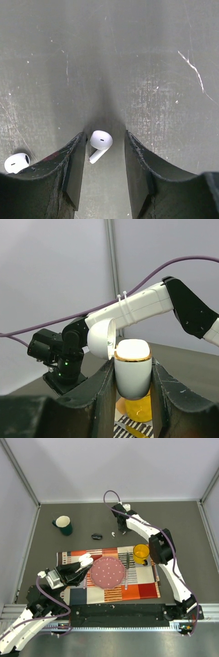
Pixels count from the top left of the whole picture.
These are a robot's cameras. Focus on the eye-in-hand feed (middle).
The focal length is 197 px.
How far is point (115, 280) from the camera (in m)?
1.041
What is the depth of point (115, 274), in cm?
103.1
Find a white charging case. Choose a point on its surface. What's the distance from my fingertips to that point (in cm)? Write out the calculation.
Where the fingertips would meet: pixel (133, 362), depth ~ 14.9 cm
White charging case: pixel (132, 367), depth ~ 11.7 cm
Forward = object depth - fingertip depth = 11.7 - 14.9 = -3.2 cm
Right of the fingertips ~ -0.1 cm
Down from the fingertips ~ -0.1 cm
Distance = sqrt(forward**2 + right**2 + down**2) = sqrt((-3.2)**2 + (-0.1)**2 + (-0.1)**2) = 3.2 cm
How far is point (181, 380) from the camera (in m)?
0.656
